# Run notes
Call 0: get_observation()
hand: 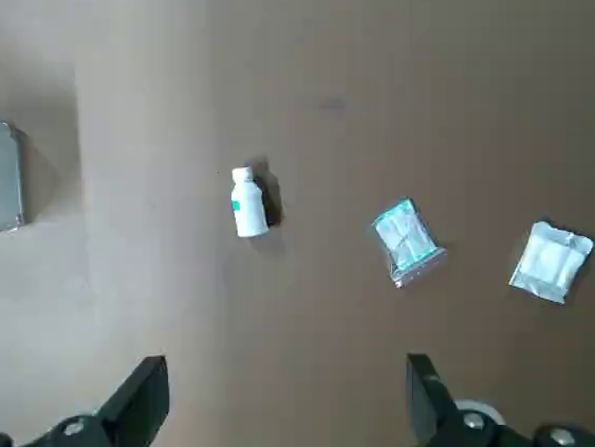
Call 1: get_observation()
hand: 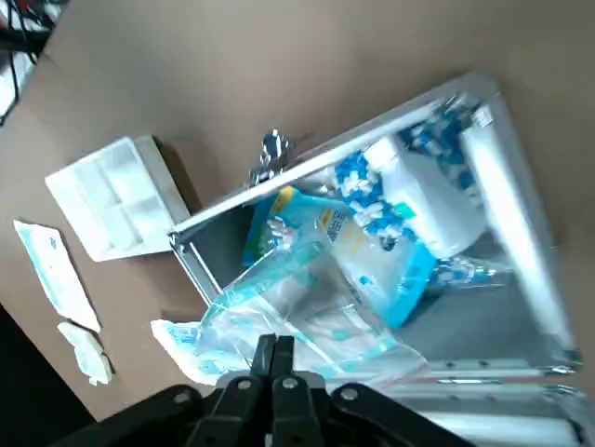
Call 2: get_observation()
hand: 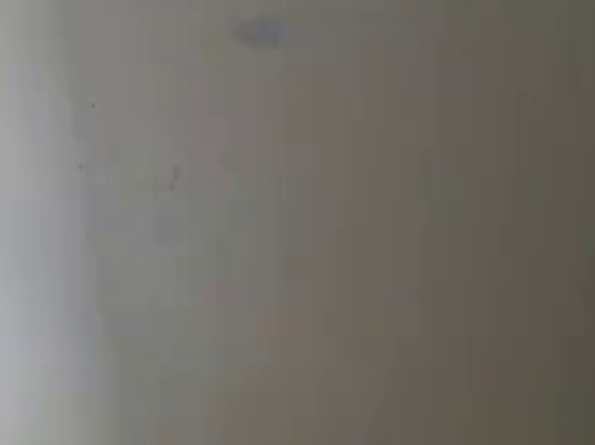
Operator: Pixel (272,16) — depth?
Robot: 57.1 centimetres from the camera.
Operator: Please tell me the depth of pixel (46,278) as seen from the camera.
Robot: Roughly 58.9 centimetres.
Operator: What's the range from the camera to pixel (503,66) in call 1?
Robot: Maybe 24.0 centimetres.
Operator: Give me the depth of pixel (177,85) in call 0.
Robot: 61.4 centimetres.
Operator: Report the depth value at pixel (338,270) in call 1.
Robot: Pixel (338,270) in call 1 sits about 17.9 centimetres away.
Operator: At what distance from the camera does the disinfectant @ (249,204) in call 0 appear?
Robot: The disinfectant @ (249,204) in call 0 sits about 59.1 centimetres away.
